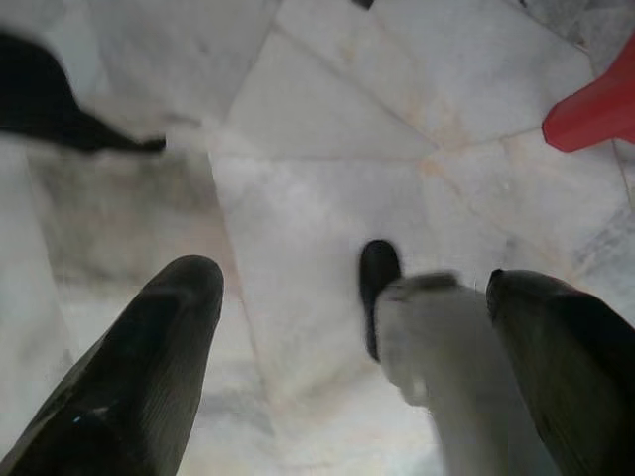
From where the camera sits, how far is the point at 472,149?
0.637 metres

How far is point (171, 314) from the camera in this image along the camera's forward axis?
69 millimetres

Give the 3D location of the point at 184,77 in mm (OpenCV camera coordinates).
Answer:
(-222, -260, 656)

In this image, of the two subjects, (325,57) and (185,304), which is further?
(325,57)

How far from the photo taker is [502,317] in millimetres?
95

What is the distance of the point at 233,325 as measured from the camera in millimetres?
645

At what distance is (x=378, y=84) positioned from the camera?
64.4 centimetres

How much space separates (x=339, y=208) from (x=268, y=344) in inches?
9.61

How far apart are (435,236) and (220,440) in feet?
1.552

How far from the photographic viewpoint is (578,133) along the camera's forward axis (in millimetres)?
568

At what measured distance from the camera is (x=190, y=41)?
2.155ft

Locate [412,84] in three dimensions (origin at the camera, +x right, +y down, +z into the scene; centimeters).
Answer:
(14.6, -24.3, 64.2)

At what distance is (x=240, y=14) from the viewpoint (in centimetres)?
65.3

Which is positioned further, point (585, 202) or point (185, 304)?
point (585, 202)

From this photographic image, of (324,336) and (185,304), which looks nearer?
(185,304)

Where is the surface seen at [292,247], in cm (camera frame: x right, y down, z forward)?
(-4.5, 1.6, 64.4)

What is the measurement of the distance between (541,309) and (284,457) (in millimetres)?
667

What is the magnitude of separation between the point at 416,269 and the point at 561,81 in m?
0.373

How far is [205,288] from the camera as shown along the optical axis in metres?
0.088

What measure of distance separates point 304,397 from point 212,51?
0.577 metres

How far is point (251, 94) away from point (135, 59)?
0.204m
